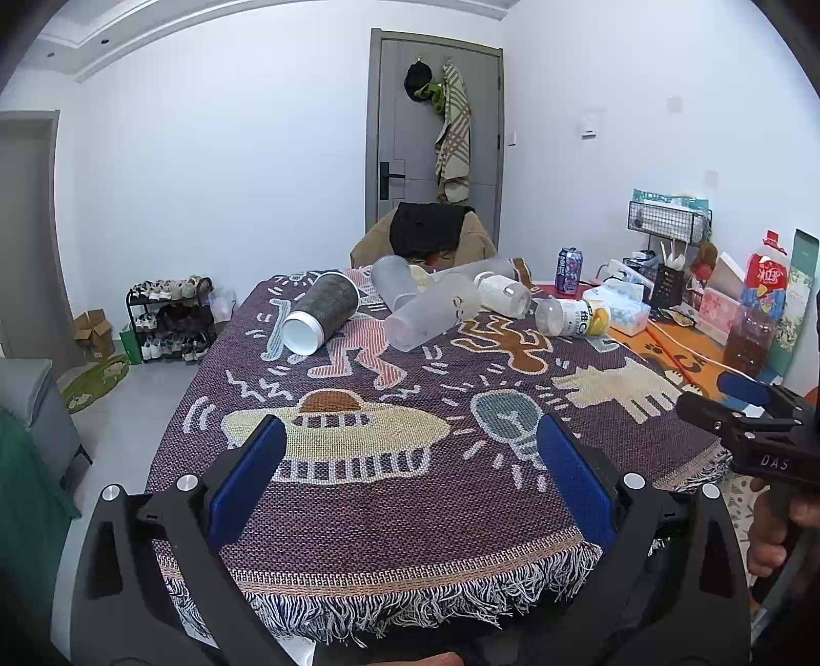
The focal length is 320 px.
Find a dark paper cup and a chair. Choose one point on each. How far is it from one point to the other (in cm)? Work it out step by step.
Dark paper cup: pixel (321, 311), depth ≈ 43.2 cm
Chair: pixel (426, 236), depth ≈ 120.0 cm
Offset in the image plane ≈ 38.5 cm
Depth offset = 120.0 - 43.2 = 76.8 cm
Total distance = √(offset in the image plane² + depth offset²) = √(38.5² + 76.8²) = 85.9 cm
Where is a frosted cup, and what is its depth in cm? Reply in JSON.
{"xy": [431, 313], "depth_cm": 45.8}
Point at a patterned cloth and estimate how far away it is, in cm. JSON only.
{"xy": [359, 492], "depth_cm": 23.3}
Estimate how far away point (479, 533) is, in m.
0.20
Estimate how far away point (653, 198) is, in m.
0.71
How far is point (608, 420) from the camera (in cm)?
30.5
